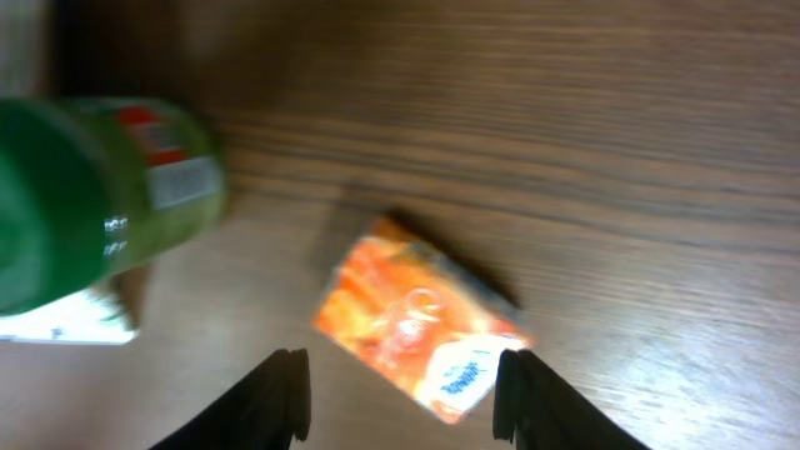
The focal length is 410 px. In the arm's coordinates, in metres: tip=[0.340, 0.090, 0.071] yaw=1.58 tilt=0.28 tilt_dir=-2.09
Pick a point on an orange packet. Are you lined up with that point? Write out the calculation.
Orange packet: at (415, 316)
Where the gripper would land: (437, 268)
Offset right in the image ~ -0.007 m
Offset up in the image ~ -0.018 m
Image right, in the arm's axes = (cos(yaw), sin(yaw)) = (cos(1.58), sin(1.58)) = (-0.009, 1.000)
Image up, in the arm's axes = (-sin(yaw), cos(yaw)) = (-1.000, -0.009)
Move = offset right * image right + offset up * image up = -0.007 * (-0.009, 1.000) + (-0.018) * (-1.000, -0.009) = (0.018, -0.007) m
Goal = tip + move = (0.340, 0.090) + (0.018, -0.007) = (0.358, 0.083) m
Distance to move = sqrt(0.018**2 + (-0.007)**2) = 0.019 m
Lined up (within 0.02 m)? 0.019 < 0.02, so yes
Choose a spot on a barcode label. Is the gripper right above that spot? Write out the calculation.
Barcode label: at (188, 180)
Where the gripper would land: (437, 268)
Offset right in the image ~ -0.099 m
Offset up in the image ~ 0.031 m
Image right, in the arm's axes = (cos(yaw), sin(yaw)) = (cos(1.58), sin(1.58)) = (-0.009, 1.000)
Image up, in the arm's axes = (-sin(yaw), cos(yaw)) = (-1.000, -0.009)
Move = offset right * image right + offset up * image up = -0.099 * (-0.009, 1.000) + 0.031 * (-1.000, -0.009) = (-0.030, -0.099) m
Goal = tip + move = (0.340, 0.090) + (-0.030, -0.099) = (0.310, -0.009) m
Distance to move = sqrt((-0.030)**2 + (-0.099)**2) = 0.103 m
Lined up (within 0.02 m)? 0.103 >= 0.02, so no
